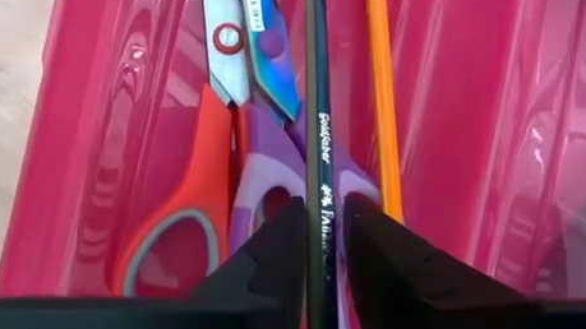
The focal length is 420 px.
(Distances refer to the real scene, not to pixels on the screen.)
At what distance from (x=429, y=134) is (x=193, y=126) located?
91mm

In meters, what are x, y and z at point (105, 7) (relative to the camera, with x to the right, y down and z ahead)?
(-0.067, -0.056, 0.143)

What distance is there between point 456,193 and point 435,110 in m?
0.03

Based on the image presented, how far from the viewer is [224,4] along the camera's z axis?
144 millimetres

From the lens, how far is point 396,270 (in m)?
0.07

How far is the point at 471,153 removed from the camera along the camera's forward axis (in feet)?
0.54

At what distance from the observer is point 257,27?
0.14 metres

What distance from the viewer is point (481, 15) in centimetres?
16.1

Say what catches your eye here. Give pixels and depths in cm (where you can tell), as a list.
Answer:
- dark pencil [315, 75]
- orange pencil [379, 63]: 15.3 cm

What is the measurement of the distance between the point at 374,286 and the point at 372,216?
0.02 metres

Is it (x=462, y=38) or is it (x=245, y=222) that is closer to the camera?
(x=245, y=222)

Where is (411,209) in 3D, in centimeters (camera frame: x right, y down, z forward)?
(4.6, 1.8, 16.4)

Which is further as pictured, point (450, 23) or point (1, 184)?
point (450, 23)

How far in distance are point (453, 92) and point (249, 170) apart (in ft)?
0.28

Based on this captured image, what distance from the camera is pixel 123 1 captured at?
0.14 metres

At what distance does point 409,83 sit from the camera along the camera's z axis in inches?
6.43

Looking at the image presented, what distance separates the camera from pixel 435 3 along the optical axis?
0.16 m
